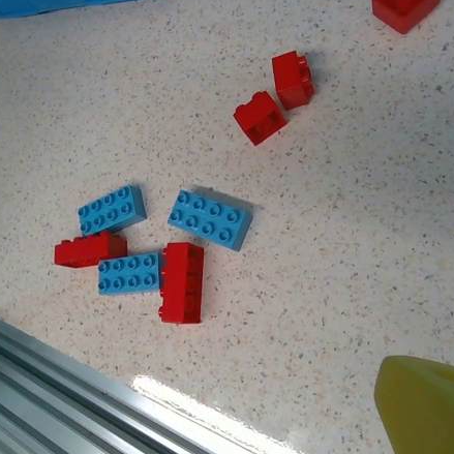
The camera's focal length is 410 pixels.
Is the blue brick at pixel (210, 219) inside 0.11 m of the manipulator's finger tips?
No.
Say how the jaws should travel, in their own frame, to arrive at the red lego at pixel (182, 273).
Right: 0.008 m, down: 0.101 m, forward: 0.200 m.
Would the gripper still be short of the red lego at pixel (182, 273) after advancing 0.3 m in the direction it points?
No.
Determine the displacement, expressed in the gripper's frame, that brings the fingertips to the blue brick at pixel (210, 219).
Right: 0.031 m, down: 0.068 m, forward: 0.229 m.
